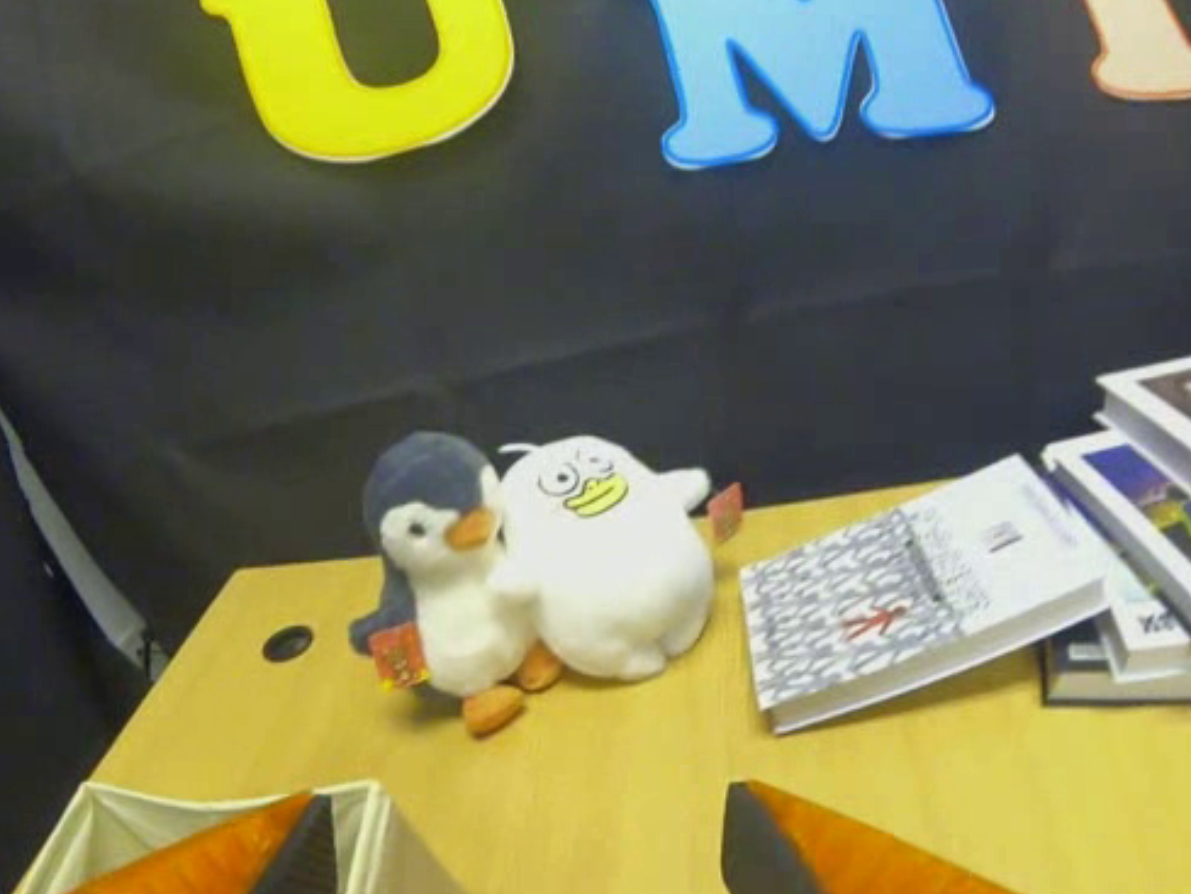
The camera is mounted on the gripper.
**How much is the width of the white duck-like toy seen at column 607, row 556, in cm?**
Best guess: 15.5 cm.

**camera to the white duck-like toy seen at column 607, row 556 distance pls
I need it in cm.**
Its depth is about 55.5 cm.

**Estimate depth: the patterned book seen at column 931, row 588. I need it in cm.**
I'd estimate 49.4 cm.

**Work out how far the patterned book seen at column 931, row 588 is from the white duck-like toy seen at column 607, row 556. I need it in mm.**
approx 229 mm

